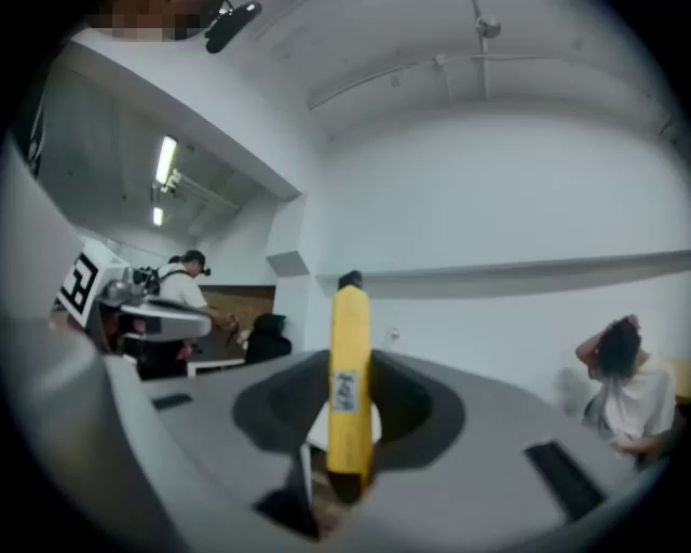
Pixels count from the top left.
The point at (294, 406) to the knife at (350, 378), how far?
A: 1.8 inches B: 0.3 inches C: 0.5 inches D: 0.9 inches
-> A
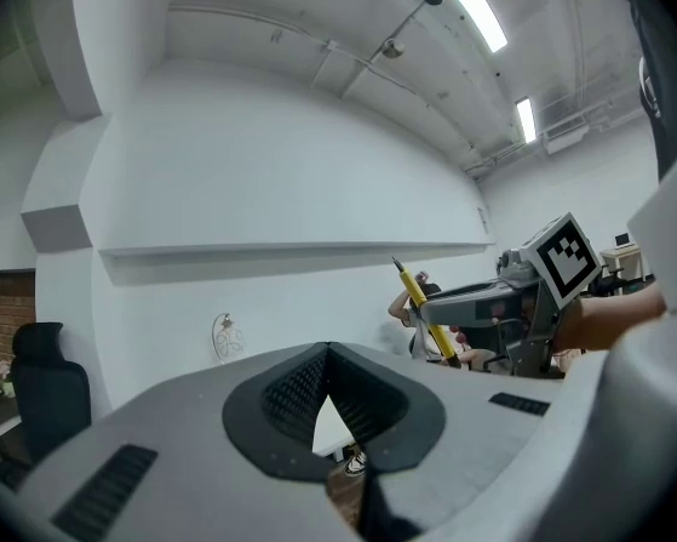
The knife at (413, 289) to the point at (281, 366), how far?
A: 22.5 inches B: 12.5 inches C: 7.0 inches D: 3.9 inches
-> C
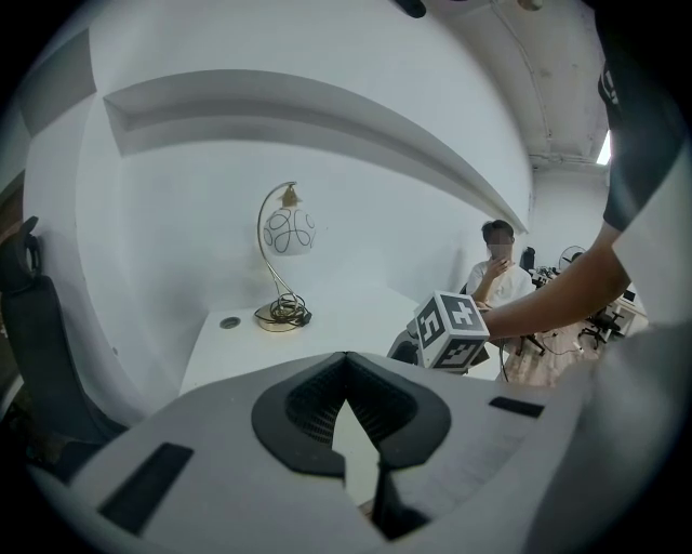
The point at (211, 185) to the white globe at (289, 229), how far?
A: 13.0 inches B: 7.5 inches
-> A
